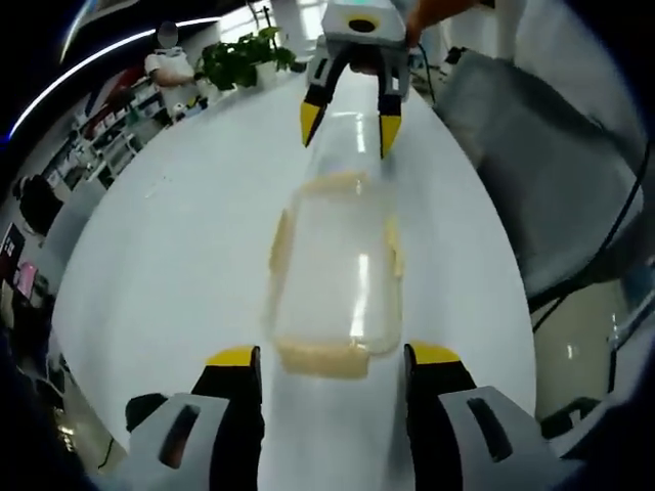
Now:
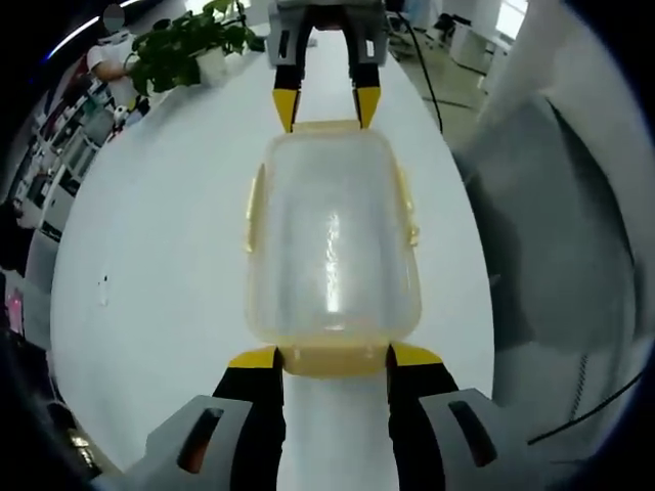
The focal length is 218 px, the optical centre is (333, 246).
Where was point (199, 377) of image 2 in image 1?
[234, 196]
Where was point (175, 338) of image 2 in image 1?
[225, 180]
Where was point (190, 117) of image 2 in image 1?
[250, 102]
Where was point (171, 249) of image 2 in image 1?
[237, 145]
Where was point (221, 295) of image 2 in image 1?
[273, 152]
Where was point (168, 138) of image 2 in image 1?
[232, 112]
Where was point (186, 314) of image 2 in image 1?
[241, 166]
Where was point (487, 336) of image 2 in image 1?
[469, 170]
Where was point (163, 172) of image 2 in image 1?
[231, 123]
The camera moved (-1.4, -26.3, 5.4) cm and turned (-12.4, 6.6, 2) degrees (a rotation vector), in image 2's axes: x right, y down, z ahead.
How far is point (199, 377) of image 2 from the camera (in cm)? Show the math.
Match in image 1: (234, 196)
Lens distortion: too large to triangulate
Depth by eye ≈ 17.5 cm
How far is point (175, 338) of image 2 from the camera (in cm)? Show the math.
Match in image 1: (225, 180)
Lens distortion: too large to triangulate
Depth by eye ≈ 19.1 cm
